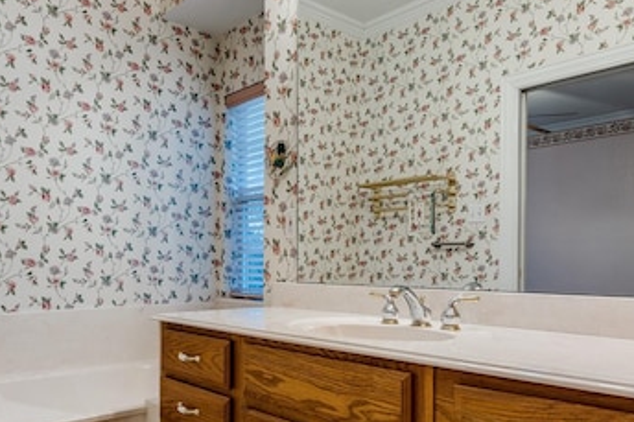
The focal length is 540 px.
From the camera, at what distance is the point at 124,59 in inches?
110

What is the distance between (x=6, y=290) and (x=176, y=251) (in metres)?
0.88

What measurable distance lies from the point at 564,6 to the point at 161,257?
6.91 feet

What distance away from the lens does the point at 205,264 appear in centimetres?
305

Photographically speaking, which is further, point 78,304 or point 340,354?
point 78,304

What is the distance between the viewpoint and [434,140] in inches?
72.1

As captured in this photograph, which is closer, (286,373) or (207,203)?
(286,373)

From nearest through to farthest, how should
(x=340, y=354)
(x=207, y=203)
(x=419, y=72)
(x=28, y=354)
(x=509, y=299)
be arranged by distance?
(x=340, y=354) → (x=509, y=299) → (x=419, y=72) → (x=28, y=354) → (x=207, y=203)

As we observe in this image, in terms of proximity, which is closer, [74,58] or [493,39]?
[493,39]

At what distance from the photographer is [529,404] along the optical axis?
3.10ft

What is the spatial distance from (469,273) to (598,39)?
0.69 meters

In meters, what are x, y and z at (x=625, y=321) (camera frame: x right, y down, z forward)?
(0.73, 0.27, 1.33)

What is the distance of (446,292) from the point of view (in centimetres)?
170

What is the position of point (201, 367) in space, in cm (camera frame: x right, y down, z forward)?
(-36, 49, 162)

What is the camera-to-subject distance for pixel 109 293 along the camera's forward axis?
2627 mm

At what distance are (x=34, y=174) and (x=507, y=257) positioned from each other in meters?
2.04

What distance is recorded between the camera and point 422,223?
71.9 inches

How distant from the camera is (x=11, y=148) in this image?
2366mm

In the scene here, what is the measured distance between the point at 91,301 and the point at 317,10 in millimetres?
1680

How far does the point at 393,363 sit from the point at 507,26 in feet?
3.51

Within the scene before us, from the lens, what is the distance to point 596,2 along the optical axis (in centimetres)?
151

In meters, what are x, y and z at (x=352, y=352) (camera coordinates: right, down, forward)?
(0.08, 0.33, 1.21)

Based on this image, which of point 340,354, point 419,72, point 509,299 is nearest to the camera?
point 340,354
